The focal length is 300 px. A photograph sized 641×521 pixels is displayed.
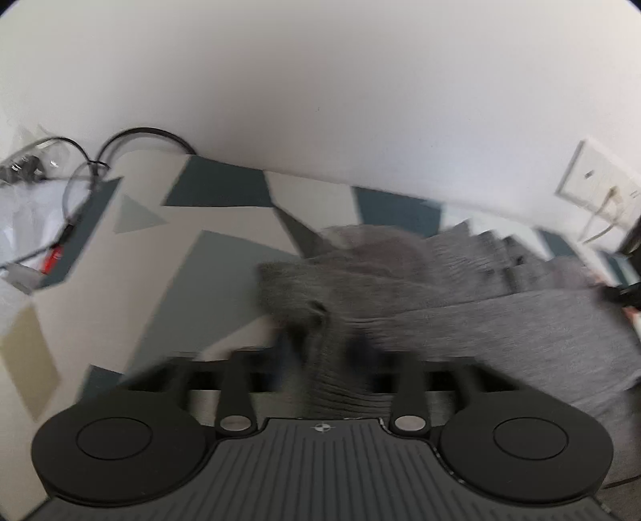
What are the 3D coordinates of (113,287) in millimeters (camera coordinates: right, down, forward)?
(-154, 17, 181)

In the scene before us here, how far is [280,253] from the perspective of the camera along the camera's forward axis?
0.752ft

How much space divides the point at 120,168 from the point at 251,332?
0.242 meters

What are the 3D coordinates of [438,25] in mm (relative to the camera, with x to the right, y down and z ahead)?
(112, -229, 202)

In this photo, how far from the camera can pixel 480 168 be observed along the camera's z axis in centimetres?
30.8

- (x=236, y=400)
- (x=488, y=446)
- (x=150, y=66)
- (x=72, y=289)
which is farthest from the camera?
(x=150, y=66)

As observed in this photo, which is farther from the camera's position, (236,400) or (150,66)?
(150,66)

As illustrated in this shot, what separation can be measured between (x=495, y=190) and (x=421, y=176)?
0.348 ft

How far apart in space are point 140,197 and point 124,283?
102 mm

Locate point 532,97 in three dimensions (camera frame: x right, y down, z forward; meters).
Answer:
(0.241, -0.191, 0.236)

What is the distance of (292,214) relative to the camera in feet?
0.866

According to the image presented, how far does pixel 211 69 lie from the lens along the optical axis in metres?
0.238

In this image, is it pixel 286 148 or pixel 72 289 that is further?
pixel 286 148

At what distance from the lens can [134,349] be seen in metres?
0.154

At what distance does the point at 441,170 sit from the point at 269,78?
213mm

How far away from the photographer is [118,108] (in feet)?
0.820

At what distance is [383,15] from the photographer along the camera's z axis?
201mm

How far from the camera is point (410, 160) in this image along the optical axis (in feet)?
1.013

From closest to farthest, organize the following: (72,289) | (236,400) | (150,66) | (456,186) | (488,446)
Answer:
1. (488,446)
2. (236,400)
3. (72,289)
4. (150,66)
5. (456,186)

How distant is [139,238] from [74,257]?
6.5cm

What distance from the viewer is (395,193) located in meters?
0.324

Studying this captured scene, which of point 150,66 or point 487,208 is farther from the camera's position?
point 487,208

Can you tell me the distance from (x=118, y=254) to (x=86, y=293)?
0.143ft
